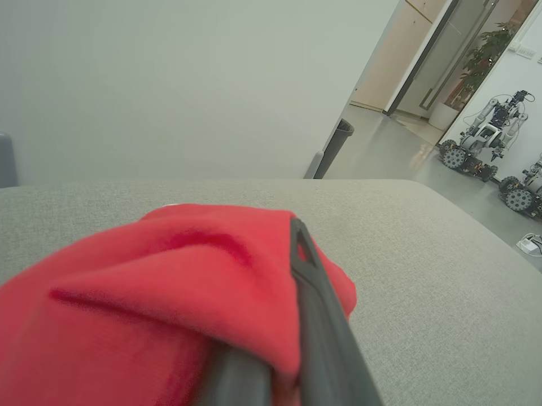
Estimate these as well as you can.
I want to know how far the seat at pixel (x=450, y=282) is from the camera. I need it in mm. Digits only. 447
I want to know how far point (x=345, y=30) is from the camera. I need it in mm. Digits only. 797
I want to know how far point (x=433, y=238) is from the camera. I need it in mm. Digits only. 552
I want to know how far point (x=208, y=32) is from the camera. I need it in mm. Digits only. 613
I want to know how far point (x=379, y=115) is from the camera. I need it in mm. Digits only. 3593
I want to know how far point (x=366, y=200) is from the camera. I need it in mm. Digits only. 584
